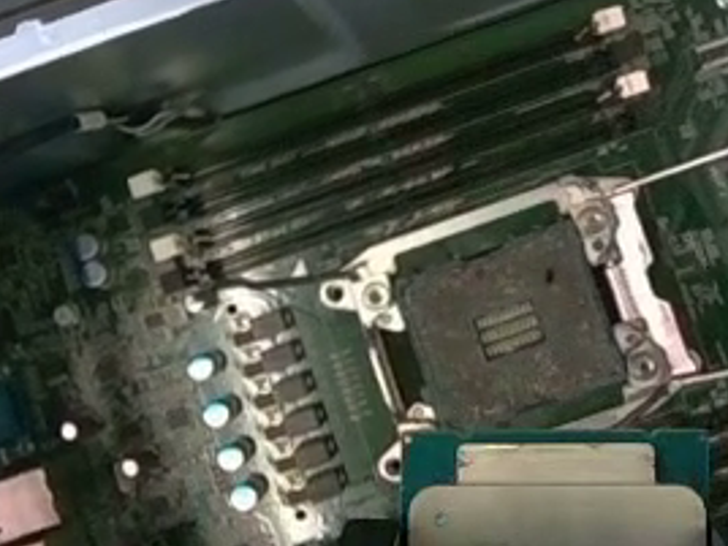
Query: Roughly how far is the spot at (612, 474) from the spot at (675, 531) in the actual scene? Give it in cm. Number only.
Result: 1.2
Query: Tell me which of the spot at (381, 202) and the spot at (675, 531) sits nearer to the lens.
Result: spot at (675, 531)
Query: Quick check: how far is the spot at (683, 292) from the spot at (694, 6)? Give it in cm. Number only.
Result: 8.9
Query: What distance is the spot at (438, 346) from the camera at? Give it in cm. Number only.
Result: 33.2
